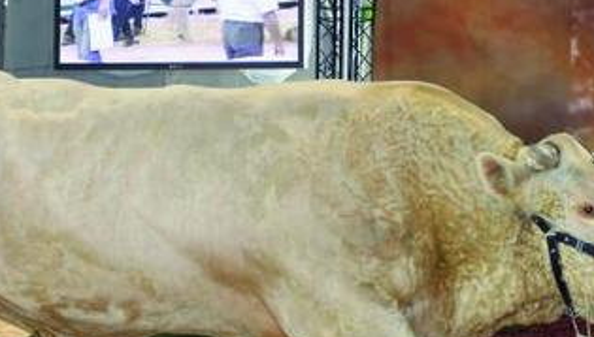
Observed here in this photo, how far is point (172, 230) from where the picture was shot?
4.28 m

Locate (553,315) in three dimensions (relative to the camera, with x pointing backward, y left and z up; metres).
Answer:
(-4.39, -0.96, -0.55)

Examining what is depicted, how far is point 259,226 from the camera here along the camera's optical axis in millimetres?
4199

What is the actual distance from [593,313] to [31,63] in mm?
14081

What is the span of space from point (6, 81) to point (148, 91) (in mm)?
562

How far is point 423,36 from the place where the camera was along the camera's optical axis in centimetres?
1005

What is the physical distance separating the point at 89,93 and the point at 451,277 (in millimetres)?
1569

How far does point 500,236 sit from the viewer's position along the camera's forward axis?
168 inches

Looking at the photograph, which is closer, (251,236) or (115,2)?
(251,236)

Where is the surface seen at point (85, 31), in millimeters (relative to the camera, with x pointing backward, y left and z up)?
(-10679, 1854, 1216)

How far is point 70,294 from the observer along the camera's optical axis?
4443mm

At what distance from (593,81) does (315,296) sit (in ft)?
20.7

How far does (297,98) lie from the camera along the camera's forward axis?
447 cm

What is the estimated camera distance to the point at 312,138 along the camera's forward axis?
4.31m

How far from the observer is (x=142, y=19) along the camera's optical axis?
34.7ft

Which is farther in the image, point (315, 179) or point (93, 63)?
point (93, 63)

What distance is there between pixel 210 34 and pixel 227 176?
6.28 metres

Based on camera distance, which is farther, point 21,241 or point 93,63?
point 93,63

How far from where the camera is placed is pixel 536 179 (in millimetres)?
4244

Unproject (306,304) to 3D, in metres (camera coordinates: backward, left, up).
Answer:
(-4.13, -0.03, -0.47)

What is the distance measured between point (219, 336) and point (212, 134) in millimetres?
754
